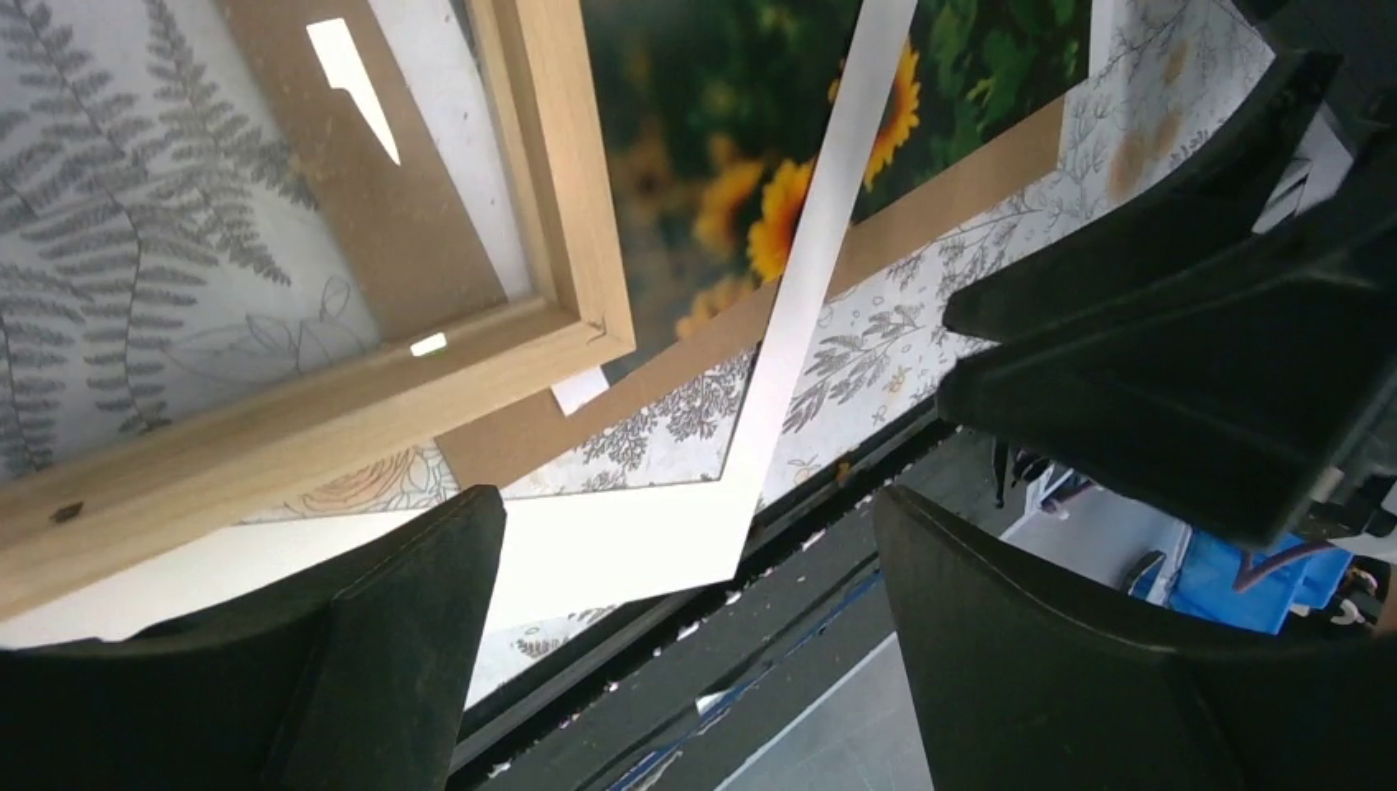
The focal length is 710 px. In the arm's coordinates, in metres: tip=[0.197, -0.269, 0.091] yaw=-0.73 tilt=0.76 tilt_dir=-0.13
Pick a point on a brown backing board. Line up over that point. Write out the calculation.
Brown backing board: at (526, 435)
Spot straight below the gripper: (548, 386)
Gap right in the image ≈ -0.001 m
Gap up in the image ≈ -0.023 m
Image right, in the arm's axes = (cos(yaw), sin(yaw)) = (cos(-0.73), sin(-0.73)) = (0.745, -0.667)
Image up, in the arm's axes = (-sin(yaw), cos(yaw)) = (0.667, 0.745)
Move = gap right * image right + gap up * image up = -0.001 * (0.745, -0.667) + (-0.023) * (0.667, 0.745) = (-0.016, -0.016) m
Target = tip + move = (0.197, -0.269) + (-0.016, -0.016) = (0.181, -0.285) m
Length of the move = sqrt((-0.016)^2 + (-0.016)^2) = 0.023 m
Lined up before the move (within 0.02 m)? 0.023 >= 0.02, so no
